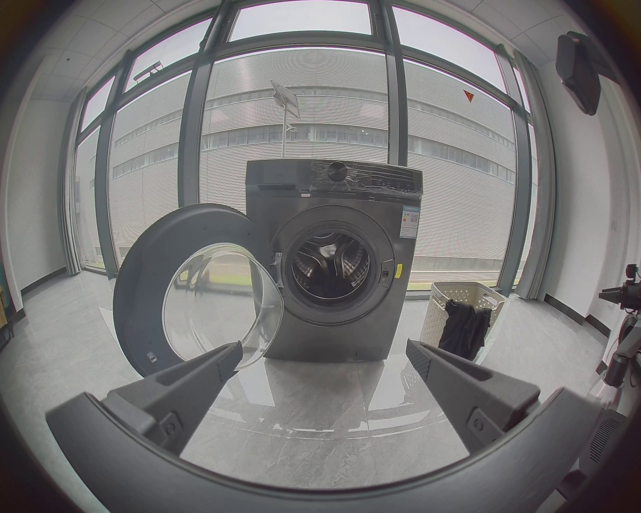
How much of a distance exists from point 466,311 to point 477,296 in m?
0.390

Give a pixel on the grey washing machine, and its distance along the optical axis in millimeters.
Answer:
[393,307], 641 millimeters

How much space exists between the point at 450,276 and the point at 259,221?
1613 millimetres

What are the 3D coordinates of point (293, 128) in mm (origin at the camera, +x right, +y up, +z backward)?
(-177, 866, -1011)

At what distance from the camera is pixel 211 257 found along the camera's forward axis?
328mm

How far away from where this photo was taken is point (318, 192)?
0.517 metres

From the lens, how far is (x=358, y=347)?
0.700m

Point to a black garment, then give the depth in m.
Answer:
(466, 328), 0.548 m

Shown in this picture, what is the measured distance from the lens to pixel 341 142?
103.7cm

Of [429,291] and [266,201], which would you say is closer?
[266,201]

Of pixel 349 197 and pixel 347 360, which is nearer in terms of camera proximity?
pixel 349 197

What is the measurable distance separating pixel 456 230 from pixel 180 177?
2.162 meters

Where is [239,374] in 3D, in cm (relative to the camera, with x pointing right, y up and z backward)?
(-35.0, -52.2, -63.1)

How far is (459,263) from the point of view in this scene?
1291 mm

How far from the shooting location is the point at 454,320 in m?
0.584

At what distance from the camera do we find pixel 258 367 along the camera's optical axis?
0.687m

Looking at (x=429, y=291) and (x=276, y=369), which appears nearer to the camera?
(x=276, y=369)

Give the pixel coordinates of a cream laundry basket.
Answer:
(445, 292)

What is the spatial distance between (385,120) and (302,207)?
3.468ft

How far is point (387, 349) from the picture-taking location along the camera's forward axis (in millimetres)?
710
